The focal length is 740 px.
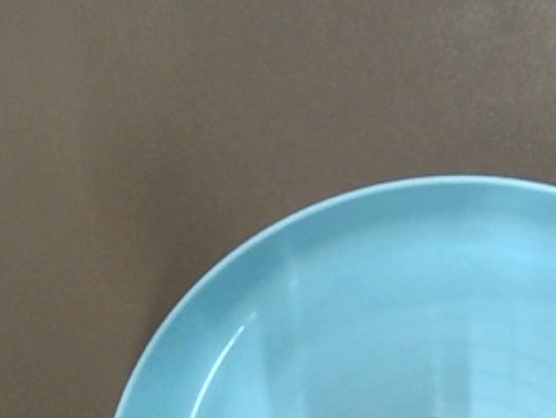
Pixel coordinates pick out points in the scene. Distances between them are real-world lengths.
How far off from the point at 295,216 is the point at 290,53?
4.6 cm

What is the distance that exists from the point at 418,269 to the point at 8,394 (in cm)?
12.4

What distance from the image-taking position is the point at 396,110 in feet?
0.618

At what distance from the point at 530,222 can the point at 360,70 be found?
2.30 inches

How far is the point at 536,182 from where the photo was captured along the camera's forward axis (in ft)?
0.585

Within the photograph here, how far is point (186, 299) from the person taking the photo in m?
0.182

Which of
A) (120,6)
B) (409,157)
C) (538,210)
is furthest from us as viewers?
(120,6)

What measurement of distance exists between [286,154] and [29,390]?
101 millimetres

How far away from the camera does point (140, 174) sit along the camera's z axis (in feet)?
0.684

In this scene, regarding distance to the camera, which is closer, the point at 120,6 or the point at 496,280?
the point at 496,280

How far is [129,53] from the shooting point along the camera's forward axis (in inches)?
8.23

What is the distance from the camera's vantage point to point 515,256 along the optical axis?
0.571 feet

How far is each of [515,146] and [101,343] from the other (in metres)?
0.125

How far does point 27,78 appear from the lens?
0.714 feet

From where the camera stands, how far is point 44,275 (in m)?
0.217

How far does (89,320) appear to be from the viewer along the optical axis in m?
0.213

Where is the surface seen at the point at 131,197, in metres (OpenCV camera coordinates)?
(-0.039, -0.002, 0.209)

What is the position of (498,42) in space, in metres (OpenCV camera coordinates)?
(0.055, -0.041, 0.181)

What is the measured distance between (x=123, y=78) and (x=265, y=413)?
0.317ft

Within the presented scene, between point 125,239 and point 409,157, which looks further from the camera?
point 125,239

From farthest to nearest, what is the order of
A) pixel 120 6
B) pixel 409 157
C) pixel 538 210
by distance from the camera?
pixel 120 6
pixel 409 157
pixel 538 210

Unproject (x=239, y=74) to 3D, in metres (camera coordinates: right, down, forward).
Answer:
(-0.009, -0.034, 0.200)
